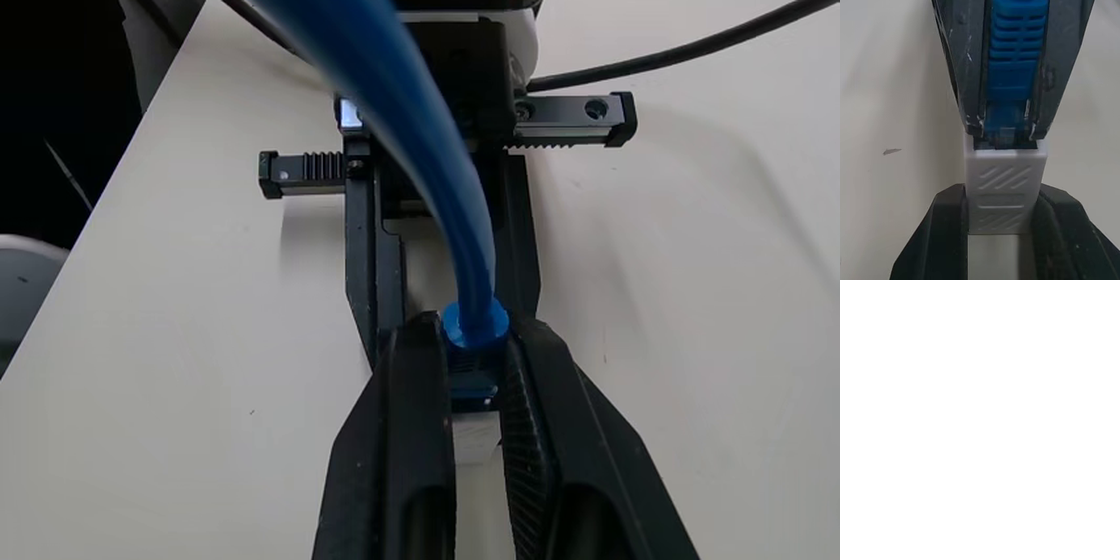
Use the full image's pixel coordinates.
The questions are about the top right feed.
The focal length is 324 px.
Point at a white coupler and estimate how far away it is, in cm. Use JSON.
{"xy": [1003, 182], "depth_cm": 8.0}
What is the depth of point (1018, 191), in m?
0.082
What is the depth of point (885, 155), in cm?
14.0
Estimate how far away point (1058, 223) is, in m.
0.070
